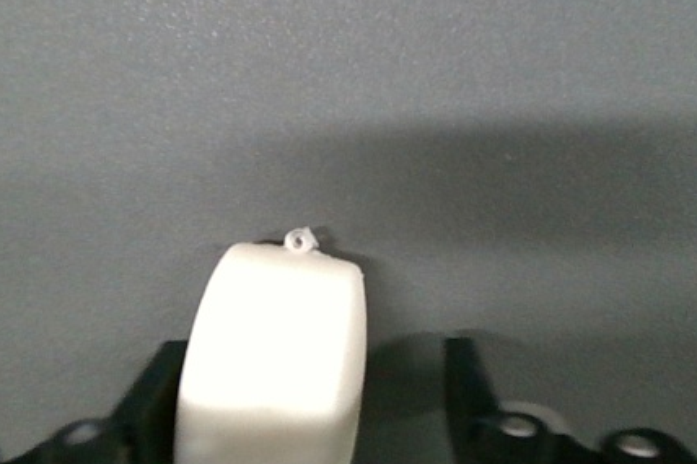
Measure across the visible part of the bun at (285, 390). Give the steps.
Real span ≈ 3.6 cm
Endpoints: (181, 374), (360, 402)
Apparent span = √((360 − 181)² + (402 − 374)²) = 181 px
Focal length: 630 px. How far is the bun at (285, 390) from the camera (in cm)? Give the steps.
Distance = focal length × real span / apparent span = 630 × 3.6 / 181 = 12.5 cm
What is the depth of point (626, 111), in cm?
14.7
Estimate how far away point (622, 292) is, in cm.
15.2
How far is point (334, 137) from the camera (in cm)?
15.3
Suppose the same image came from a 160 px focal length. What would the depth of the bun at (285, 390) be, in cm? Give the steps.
Distance = focal length × real span / apparent span = 160 × 3.6 / 181 = 3.2 cm
